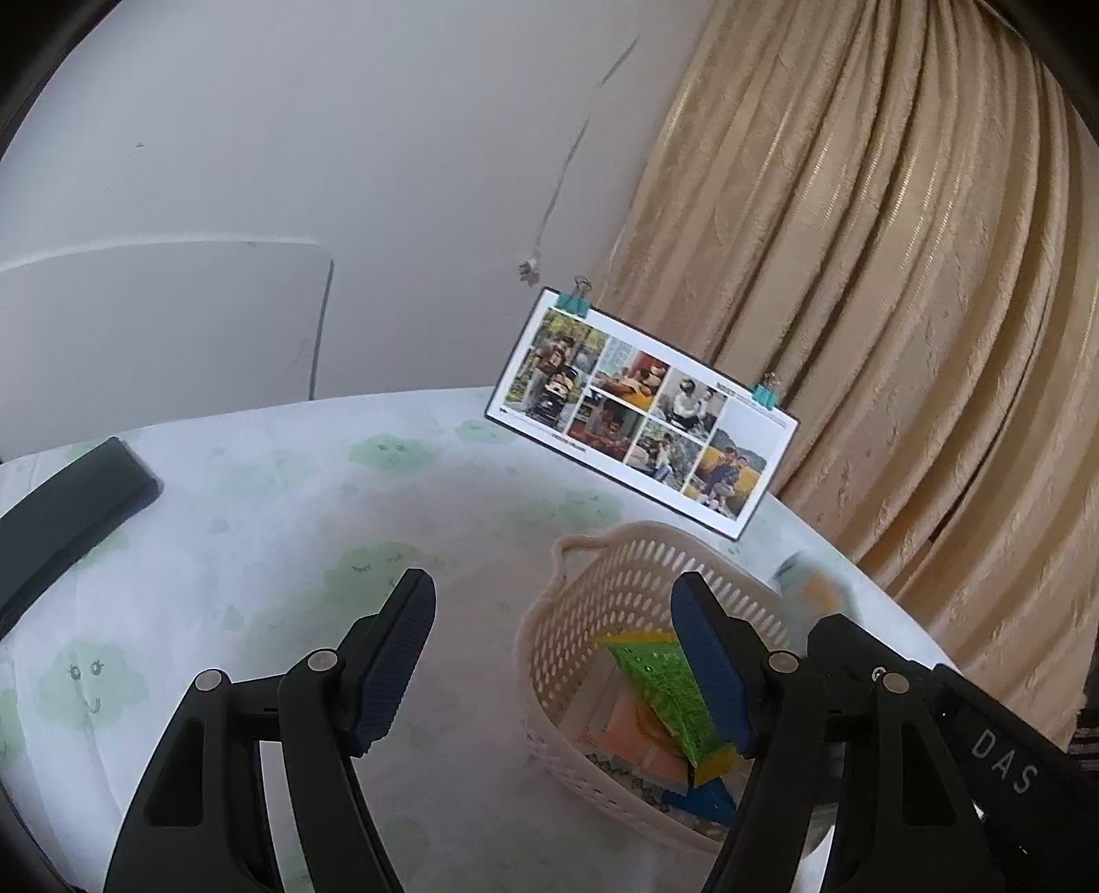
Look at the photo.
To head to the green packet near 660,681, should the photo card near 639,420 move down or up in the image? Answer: down
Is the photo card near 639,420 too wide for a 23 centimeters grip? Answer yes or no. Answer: no
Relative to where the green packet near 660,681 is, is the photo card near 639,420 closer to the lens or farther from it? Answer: farther
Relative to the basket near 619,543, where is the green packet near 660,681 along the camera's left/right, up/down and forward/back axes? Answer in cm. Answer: right by 1.1 centimeters / down by 5.2 centimeters / back by 5.5 centimeters
